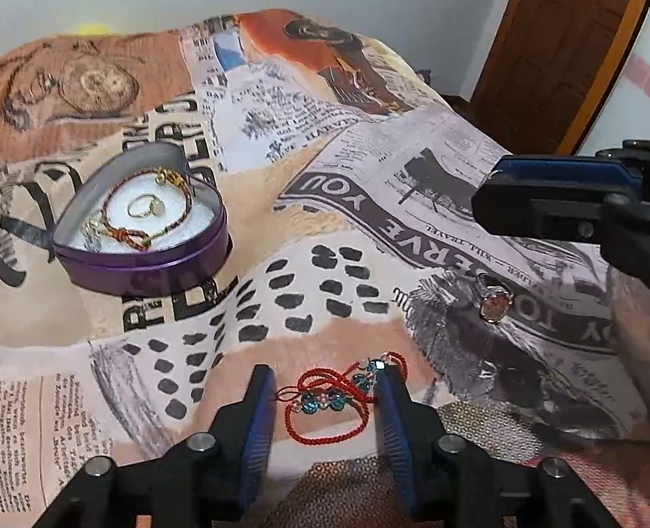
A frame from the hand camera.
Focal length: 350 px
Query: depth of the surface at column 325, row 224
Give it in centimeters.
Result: 17.5
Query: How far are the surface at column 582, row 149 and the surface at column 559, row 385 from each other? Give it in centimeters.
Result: 125.2
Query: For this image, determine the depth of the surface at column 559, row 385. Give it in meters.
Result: 0.119
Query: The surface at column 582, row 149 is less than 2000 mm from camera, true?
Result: Yep
